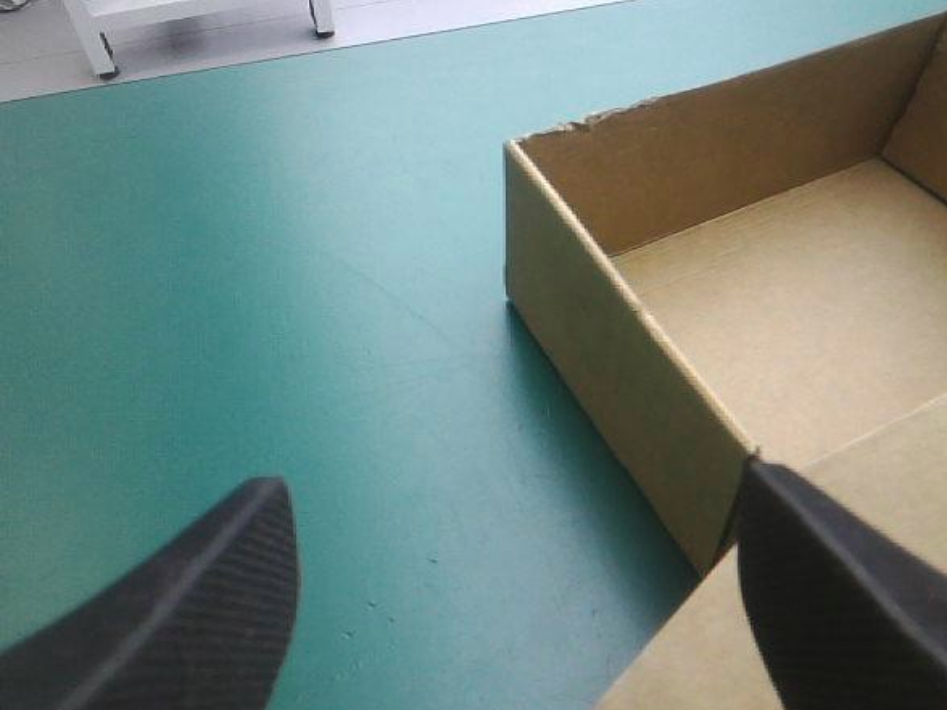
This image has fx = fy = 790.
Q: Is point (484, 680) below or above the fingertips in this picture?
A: below
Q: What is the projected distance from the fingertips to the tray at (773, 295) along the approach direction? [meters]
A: around 0.305 m
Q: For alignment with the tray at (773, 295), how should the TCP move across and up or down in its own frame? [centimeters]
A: right: 14.4 cm / down: 6.9 cm
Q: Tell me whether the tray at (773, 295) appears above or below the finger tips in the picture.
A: above
